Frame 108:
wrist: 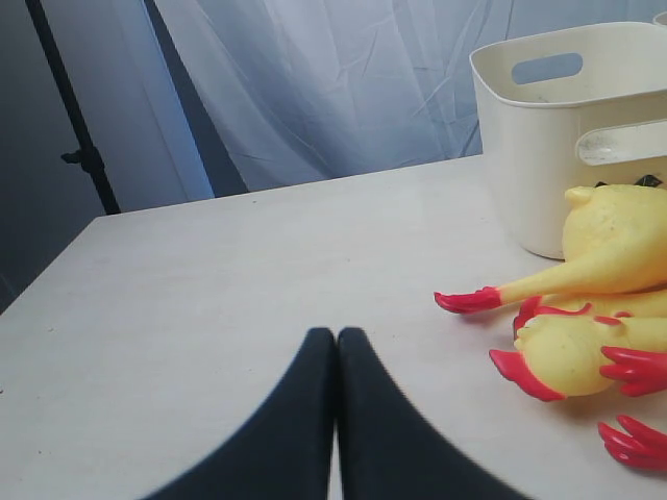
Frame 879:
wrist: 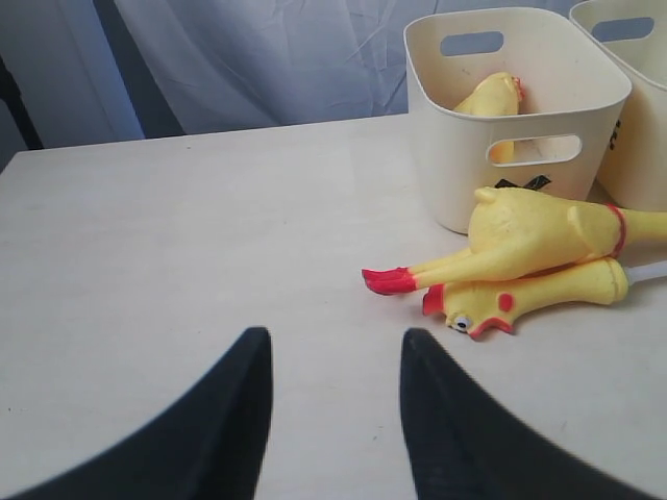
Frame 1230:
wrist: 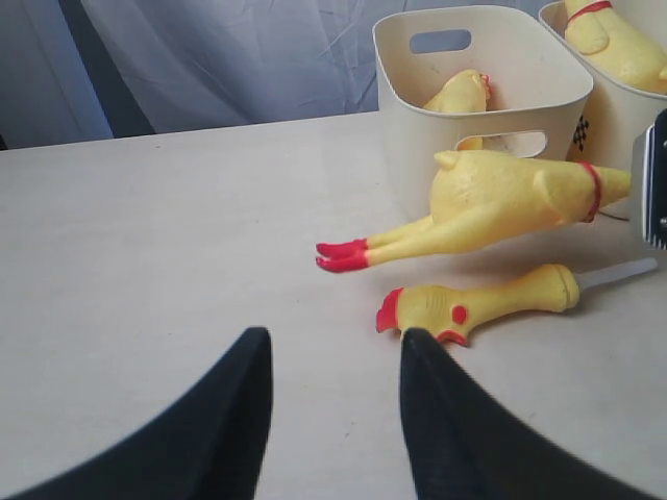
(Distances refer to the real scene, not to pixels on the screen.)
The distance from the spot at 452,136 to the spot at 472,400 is thirty-eight centimetres.
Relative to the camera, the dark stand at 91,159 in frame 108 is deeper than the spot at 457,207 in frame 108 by twenty-four centimetres.
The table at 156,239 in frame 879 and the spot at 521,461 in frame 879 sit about fifty-four centimetres from each other.
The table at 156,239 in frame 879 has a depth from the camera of fifty-seven centimetres.
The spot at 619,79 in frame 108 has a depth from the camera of fifty-six centimetres.
